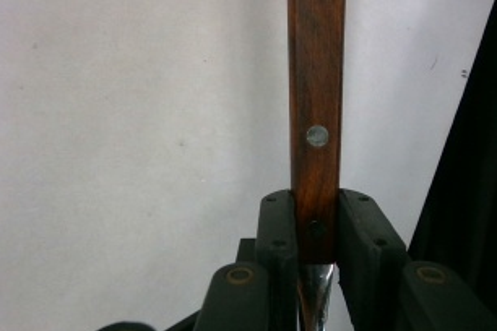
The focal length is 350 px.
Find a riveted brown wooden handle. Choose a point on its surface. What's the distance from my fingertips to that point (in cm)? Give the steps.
Where the fingertips would meet: pixel (317, 215), depth ≈ 11.2 cm
Riveted brown wooden handle: pixel (312, 169), depth ≈ 8.4 cm
Ahead = object depth − fingertip depth = 8.4 − 11.2 = -2.8 cm
Right of the fingertips ≈ -0.4 cm
Down from the fingertips ≈ -1.3 cm
Straight-line distance = √(ahead² + right² + down²) = √((-2.8)² + (-0.4)² + (-1.3)²) = 3.1 cm
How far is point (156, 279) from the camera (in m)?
0.116
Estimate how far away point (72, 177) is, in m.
0.113
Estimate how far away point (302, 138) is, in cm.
8.2
